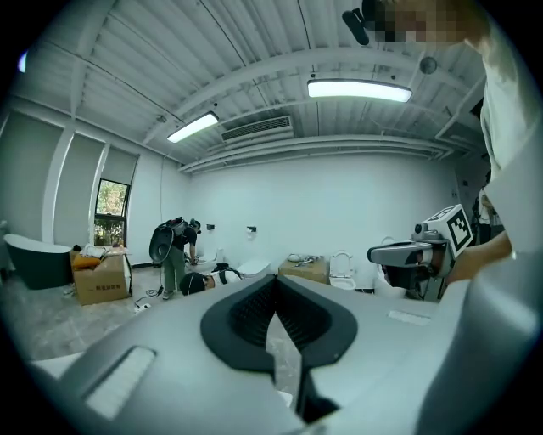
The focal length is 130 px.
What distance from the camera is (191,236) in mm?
1598

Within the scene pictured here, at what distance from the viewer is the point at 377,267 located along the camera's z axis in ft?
5.348

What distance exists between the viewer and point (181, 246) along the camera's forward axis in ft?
4.662

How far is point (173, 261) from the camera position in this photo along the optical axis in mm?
1358

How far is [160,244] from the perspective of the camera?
1.282 meters

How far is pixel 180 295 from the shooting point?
143.4 centimetres

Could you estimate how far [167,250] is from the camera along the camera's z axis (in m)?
1.278

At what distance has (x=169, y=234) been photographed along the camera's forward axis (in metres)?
1.312
